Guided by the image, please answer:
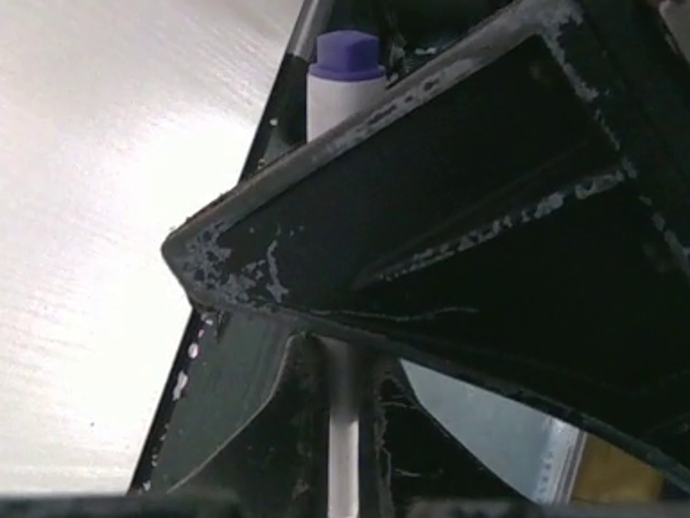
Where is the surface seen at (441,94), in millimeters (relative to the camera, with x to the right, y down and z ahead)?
(12, -21, 96)

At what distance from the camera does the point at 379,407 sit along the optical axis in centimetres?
10.3

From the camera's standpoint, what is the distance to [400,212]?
10.6cm

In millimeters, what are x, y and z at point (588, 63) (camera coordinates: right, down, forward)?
(29, -23, 90)

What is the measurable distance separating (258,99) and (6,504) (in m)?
0.295

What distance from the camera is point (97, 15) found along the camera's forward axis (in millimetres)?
250

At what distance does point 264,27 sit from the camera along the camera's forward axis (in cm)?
31.3

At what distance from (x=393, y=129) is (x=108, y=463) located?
232mm

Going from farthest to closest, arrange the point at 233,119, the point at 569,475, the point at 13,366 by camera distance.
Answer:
the point at 569,475
the point at 233,119
the point at 13,366

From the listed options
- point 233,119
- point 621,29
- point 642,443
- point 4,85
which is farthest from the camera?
point 233,119

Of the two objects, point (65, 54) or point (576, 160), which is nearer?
point (576, 160)

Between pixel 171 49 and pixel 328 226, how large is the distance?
19.0 cm

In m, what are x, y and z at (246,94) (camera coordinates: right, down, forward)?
(-0.040, -0.067, 0.312)

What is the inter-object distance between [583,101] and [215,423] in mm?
267

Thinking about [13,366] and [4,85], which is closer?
[4,85]

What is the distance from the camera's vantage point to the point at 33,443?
0.262 m

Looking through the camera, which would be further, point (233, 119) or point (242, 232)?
point (233, 119)

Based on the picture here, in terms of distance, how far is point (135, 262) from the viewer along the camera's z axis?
28.3 cm

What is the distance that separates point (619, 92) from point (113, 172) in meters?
0.210

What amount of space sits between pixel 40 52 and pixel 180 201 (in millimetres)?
77

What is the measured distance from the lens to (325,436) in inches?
3.83

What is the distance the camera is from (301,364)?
0.403ft

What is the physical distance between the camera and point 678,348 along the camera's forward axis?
0.332ft
